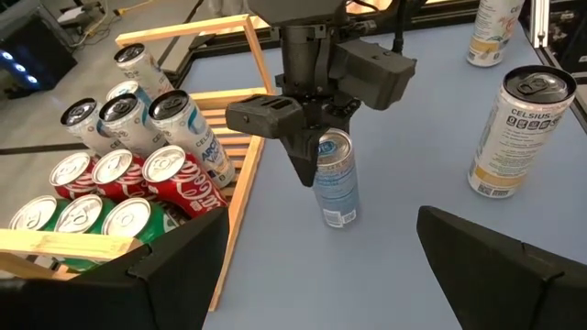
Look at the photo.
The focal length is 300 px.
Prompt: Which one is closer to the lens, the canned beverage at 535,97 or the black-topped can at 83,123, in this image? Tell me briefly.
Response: The nearer one is the canned beverage.

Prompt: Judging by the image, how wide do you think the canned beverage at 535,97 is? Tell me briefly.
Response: About 5.5 cm.

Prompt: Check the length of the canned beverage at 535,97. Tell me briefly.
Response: I'd guess 15.1 cm.

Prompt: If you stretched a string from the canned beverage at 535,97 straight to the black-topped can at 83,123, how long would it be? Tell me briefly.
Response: It comes to 49.3 cm.

